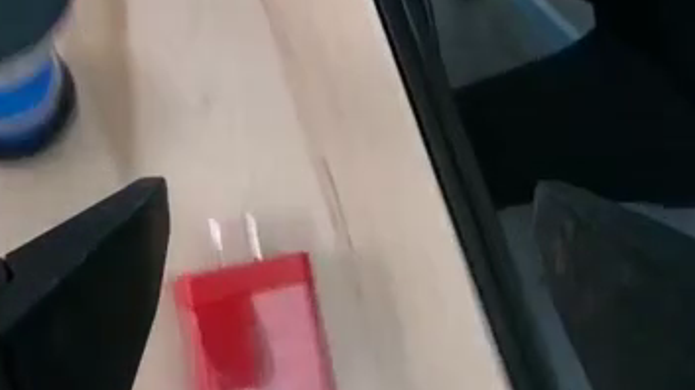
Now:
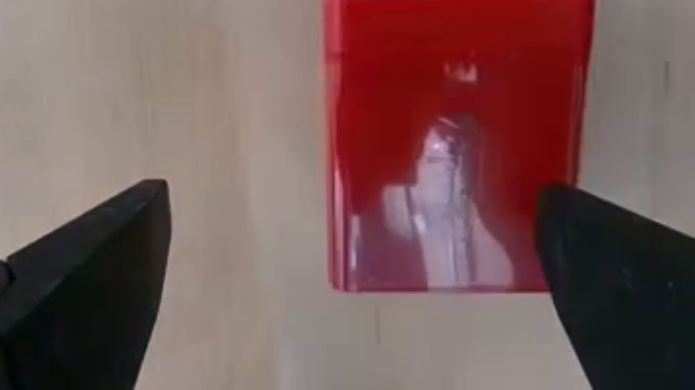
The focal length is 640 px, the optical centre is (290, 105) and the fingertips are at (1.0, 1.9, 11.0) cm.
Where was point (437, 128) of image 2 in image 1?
[251, 338]
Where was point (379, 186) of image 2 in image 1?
[228, 381]
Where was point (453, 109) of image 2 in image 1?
[255, 324]
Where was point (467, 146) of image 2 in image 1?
[269, 345]
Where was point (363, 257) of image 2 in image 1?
out of view
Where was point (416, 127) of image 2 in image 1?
[240, 340]
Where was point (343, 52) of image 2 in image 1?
[195, 305]
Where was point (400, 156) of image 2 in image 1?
[235, 358]
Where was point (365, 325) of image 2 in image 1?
out of view
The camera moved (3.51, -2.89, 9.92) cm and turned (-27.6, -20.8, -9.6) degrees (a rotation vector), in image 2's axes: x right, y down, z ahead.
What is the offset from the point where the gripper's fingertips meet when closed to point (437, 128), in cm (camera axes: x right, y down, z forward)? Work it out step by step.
Match in image 1: (251, 338)
Lens distortion: small
With the camera's turn undone = (251, 338) rotated by (27.6, 20.8, 9.6) degrees = (476, 31)
Shift in y = 31 - 128 = -97 px
Pixels from centre = 31 - 105 = -74 px
Depth = (focal length * move down - pixels from centre * move ahead) / shift = (640 * (-2.89) - (-74) * 9.92) / (-97) = (-1849.6 - (-734.08)) / (-97) = -1115.52 / (-97) = 11.5 cm
Right of the camera = (x - centre x) * depth / focal length = (437 - 290) * 11.5 / 640 = 2.6 cm
Down from the camera = (y - centre y) * depth / focal length = (128 - 105) * 11.5 / 640 = 0.4 cm
Offset = (right, down, depth) - fingertips = (2.6, 0.4, 11.5) - (1.0, 1.9, 11.0) = (1.6, -1.5, 0.5) cm
Between the fingers? maybe
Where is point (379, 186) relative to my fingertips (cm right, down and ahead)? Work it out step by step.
Match in image 1: (228, 381)
Lens distortion: small
With the camera's turn undone = (228, 381) rotated by (27.6, 20.8, 9.6) degrees = (446, 64)
Shift in y = 64 - 186 = -122 px
Pixels from centre = 64 - 105 = -41 px
Depth = (focal length * move down - pixels from centre * move ahead) / shift = (640 * (-2.89) - (-41) * 9.92) / (-122) = (-1849.6 - (-406.72)) / (-122) = -1442.88 / (-122) = 11.8 cm
Right of the camera = (x - centre x) * depth / focal length = (379 - 290) * 11.8 / 640 = 1.6 cm
Down from the camera = (y - centre y) * depth / focal length = (186 - 105) * 11.8 / 640 = 1.5 cm
Offset = (right, down, depth) - fingertips = (1.6, 1.5, 11.8) - (1.0, 1.9, 11.0) = (0.6, -0.4, 0.8) cm
Between the fingers? maybe
